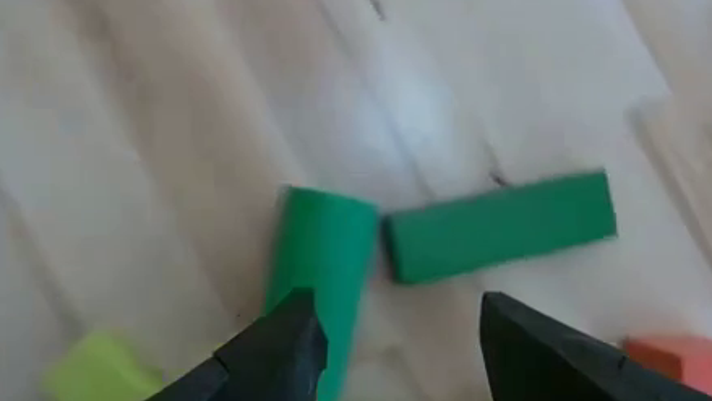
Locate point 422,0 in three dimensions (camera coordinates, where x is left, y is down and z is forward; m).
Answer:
(-0.023, -0.070, 0.186)

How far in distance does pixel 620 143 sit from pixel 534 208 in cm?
4.8

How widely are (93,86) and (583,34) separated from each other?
0.172m

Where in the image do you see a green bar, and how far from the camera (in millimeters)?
(498, 226), 170 millimeters

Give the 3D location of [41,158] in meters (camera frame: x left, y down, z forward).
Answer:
(0.104, -0.014, 0.173)

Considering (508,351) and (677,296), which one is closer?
(508,351)

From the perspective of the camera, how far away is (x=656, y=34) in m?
0.193

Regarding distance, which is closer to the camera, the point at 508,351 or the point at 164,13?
the point at 508,351

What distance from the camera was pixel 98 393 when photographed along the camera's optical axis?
0.157 meters

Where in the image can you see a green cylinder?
(317, 288)

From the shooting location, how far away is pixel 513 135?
0.187 metres

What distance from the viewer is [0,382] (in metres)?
0.169

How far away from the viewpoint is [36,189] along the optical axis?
0.173m

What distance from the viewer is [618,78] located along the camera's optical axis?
7.51 inches

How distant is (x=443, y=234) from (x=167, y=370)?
0.102 meters

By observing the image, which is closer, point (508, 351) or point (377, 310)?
point (508, 351)

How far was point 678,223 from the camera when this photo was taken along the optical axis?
0.190 m

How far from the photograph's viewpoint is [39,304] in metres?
0.171
